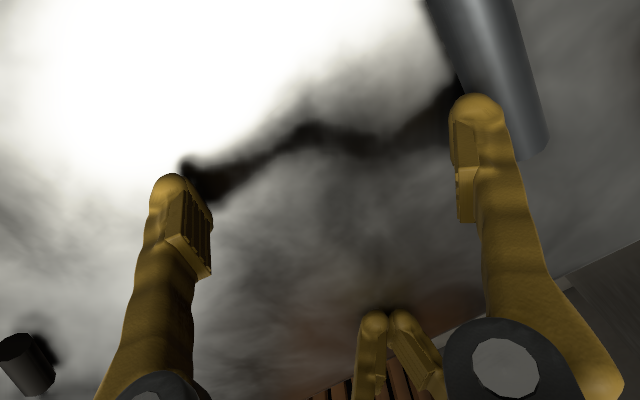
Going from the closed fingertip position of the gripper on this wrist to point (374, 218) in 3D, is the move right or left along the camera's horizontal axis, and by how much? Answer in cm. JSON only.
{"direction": "right", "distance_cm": 2.8}

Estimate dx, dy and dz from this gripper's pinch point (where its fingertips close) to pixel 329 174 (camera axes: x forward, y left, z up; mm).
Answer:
(14, -5, -3)

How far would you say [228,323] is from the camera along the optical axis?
20.6 cm

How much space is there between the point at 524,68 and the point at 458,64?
0.021 meters

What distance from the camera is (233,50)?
0.383 feet

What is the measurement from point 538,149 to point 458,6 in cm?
6.3

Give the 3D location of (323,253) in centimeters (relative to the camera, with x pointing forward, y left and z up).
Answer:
(17.7, -0.2, -2.8)

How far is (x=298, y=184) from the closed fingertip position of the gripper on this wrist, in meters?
0.020

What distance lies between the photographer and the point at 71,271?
0.560 feet

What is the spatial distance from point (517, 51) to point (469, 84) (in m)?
0.016

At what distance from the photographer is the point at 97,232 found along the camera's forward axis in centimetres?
15.8

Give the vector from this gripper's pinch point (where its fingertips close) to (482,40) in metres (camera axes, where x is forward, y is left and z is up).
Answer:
(-0.034, -0.050, 0.034)

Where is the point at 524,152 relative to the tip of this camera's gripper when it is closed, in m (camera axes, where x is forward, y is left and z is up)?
(-0.010, -0.078, 0.004)

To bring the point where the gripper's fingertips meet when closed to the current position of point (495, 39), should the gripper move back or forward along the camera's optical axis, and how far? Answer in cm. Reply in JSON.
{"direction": "back", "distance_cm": 3.4}

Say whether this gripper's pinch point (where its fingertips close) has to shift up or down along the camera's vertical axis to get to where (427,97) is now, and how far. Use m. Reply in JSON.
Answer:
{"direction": "up", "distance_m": 0.027}

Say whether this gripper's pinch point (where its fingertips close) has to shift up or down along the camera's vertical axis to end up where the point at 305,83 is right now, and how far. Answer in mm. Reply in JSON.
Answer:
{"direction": "up", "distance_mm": 30}

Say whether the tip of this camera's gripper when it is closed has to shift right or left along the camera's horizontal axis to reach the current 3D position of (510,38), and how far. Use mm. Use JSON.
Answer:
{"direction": "right", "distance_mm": 59}

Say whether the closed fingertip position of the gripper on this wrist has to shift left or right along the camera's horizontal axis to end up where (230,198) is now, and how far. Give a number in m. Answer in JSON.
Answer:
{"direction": "left", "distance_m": 0.040}

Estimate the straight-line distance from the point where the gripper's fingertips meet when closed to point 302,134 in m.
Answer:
0.015

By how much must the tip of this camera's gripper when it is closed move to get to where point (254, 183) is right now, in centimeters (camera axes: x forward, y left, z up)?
(1.4, 2.9, -0.7)
